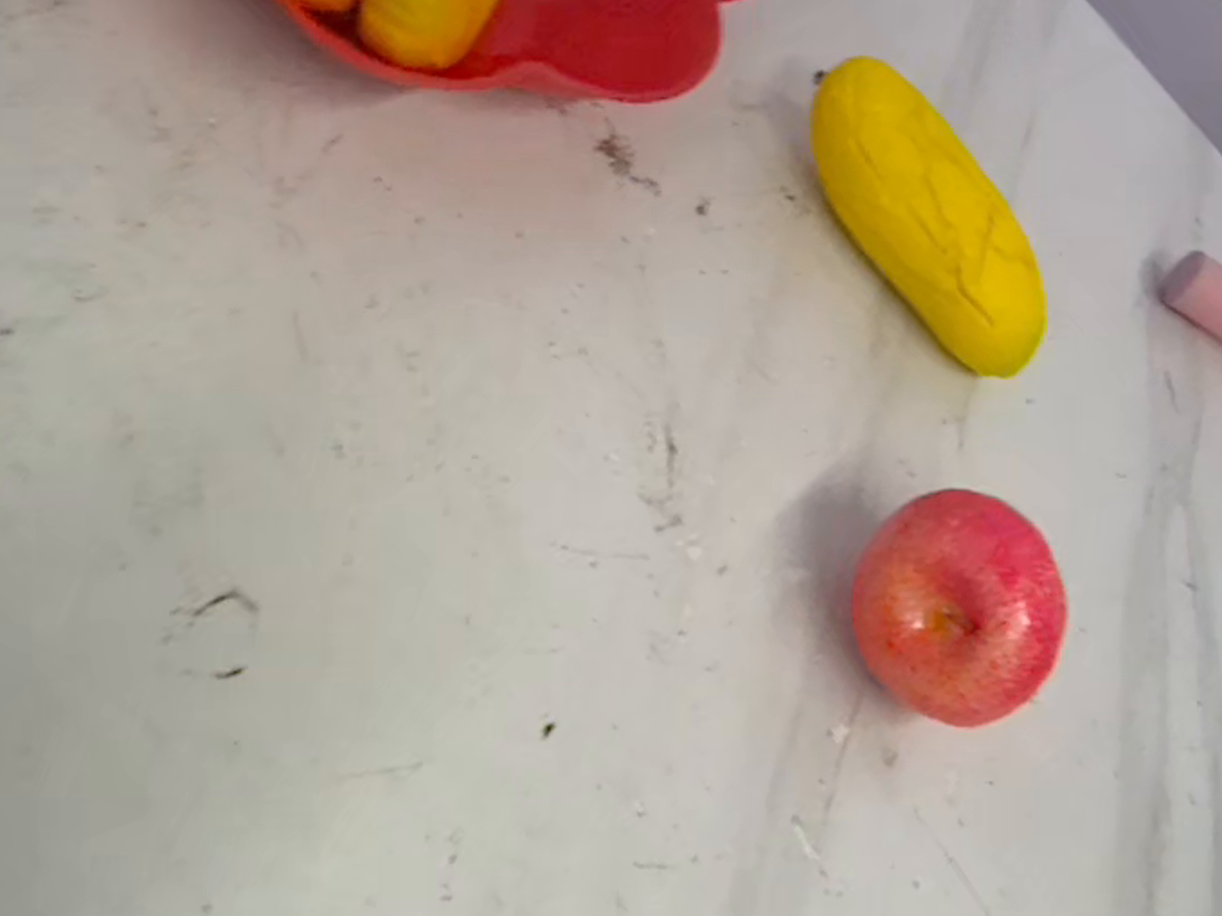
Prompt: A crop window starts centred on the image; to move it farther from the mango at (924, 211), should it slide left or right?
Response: left

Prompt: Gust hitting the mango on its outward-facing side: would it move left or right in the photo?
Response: left

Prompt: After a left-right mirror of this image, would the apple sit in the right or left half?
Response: left

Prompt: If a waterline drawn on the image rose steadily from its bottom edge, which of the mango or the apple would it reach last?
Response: the mango

